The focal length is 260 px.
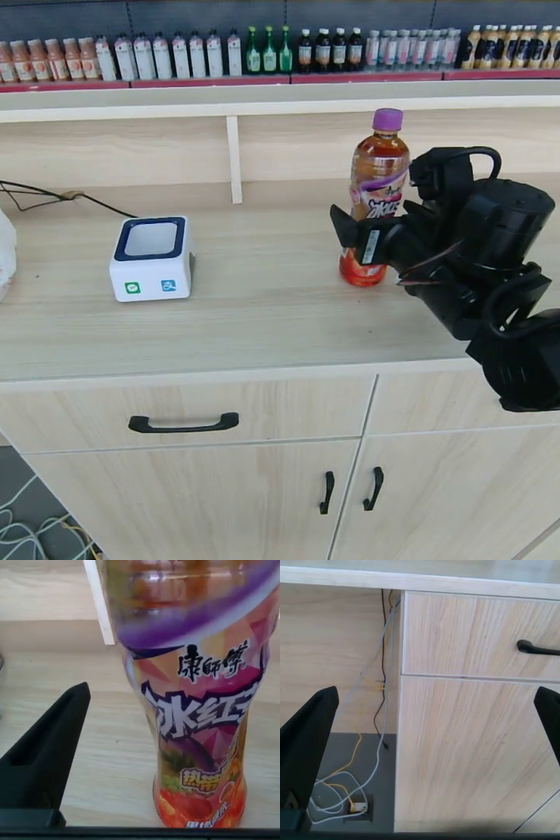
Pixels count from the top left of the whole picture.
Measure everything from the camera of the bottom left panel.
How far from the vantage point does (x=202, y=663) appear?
0.077 meters

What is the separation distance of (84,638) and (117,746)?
0.871 ft

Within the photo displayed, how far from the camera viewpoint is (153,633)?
0.245 ft

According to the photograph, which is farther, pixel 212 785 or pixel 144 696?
pixel 212 785

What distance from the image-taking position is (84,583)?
47.1cm

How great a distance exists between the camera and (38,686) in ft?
1.179

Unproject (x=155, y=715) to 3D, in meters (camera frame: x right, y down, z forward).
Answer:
(0.006, 0.006, 0.102)

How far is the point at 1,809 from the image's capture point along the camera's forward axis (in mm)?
66

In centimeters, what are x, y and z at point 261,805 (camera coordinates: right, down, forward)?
(9.0, 7.9, 17.9)

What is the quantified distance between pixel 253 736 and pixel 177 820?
117 millimetres

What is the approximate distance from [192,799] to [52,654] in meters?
0.360

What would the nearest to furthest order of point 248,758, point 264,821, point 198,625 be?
point 198,625 < point 264,821 < point 248,758

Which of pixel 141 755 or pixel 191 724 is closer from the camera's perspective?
pixel 191 724

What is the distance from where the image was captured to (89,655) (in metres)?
0.401

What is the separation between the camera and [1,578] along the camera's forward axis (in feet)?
1.719

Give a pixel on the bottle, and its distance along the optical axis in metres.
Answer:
[196,739], 0.103 metres

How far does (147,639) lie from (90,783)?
0.583 feet

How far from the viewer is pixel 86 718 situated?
0.289 meters
